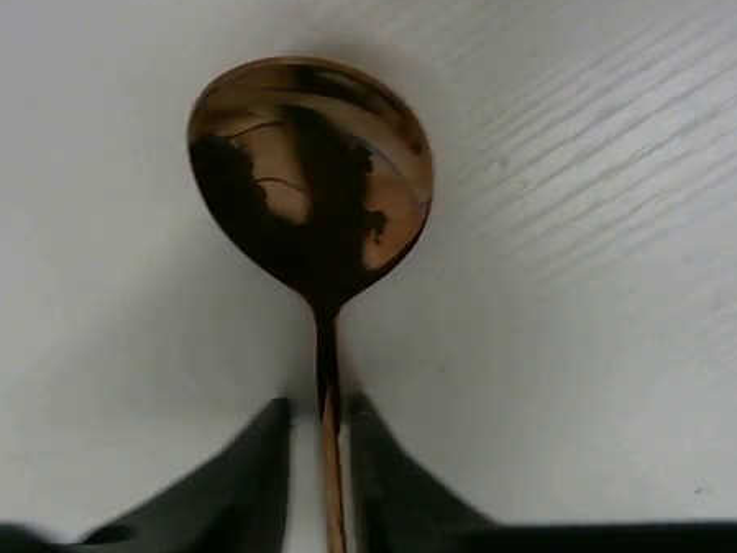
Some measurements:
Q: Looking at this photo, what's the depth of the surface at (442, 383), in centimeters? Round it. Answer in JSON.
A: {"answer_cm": 15}
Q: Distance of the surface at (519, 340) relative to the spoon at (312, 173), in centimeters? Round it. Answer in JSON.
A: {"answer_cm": 6}
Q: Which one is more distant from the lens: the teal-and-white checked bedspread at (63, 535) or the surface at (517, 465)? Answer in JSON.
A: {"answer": null}
